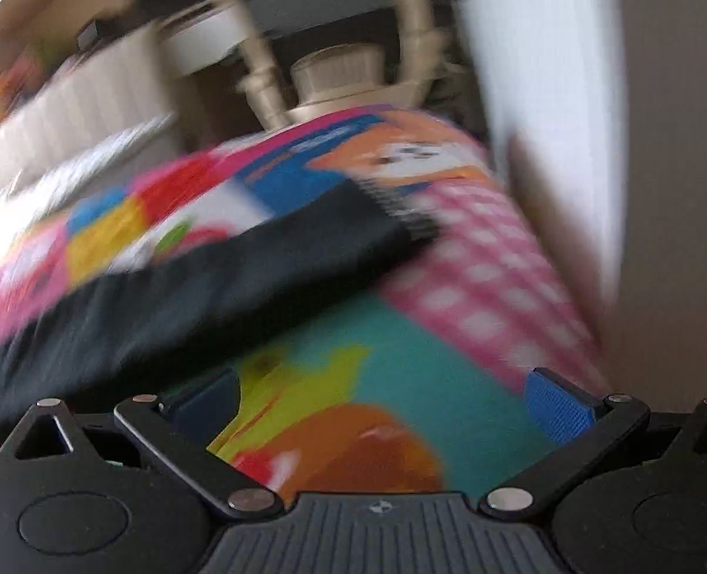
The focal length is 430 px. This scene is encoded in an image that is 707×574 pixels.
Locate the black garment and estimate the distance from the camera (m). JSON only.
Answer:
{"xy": [171, 292], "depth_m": 0.272}

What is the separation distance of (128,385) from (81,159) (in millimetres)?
1480

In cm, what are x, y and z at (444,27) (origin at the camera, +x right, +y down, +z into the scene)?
(19.2, -56.7, 82.6)

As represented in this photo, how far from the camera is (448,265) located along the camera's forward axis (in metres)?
0.244

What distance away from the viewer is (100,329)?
0.862ft

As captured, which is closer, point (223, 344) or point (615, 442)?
point (615, 442)

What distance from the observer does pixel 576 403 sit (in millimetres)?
96

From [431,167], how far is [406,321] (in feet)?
0.590

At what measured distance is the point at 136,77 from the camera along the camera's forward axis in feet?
3.914

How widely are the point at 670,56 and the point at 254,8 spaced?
0.991 meters

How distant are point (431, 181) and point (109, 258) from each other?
12.23 inches

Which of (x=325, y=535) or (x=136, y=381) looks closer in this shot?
(x=325, y=535)

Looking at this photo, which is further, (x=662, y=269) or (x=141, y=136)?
(x=141, y=136)

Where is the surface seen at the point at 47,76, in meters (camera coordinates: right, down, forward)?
(-1.457, -0.951, 1.506)

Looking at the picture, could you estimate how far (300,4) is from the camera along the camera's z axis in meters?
0.838

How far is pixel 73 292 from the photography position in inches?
11.90

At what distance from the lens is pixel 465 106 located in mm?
998

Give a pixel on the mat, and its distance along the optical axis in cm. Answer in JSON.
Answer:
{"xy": [424, 356], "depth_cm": 19.1}

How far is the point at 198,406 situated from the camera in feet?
0.342
